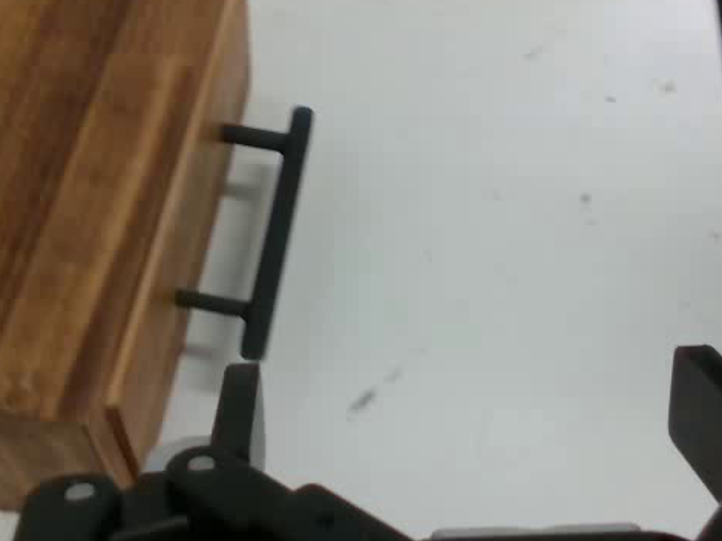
I want to know how far the spot at pixel (77, 340) is from the camera.
A) 16.2 in
B) 34.7 in
C) 7.6 in

A

the spot at pixel (120, 104) or the spot at pixel (586, 112) nearer to camera
A) the spot at pixel (586, 112)
B) the spot at pixel (120, 104)

B

Which one is more distant from the lens: the spot at pixel (147, 207) or the spot at pixel (494, 193)?
A) the spot at pixel (494, 193)
B) the spot at pixel (147, 207)

A

Could you work out the distance between the spot at pixel (682, 408) and the spot at pixel (494, 193)?
A) 18.2 in
B) 31.2 in

A

Let me know the depth of the spot at pixel (178, 184).
A) 18.7 in
B) 2.7 in
C) 5.2 in
D) 9.8 in

A

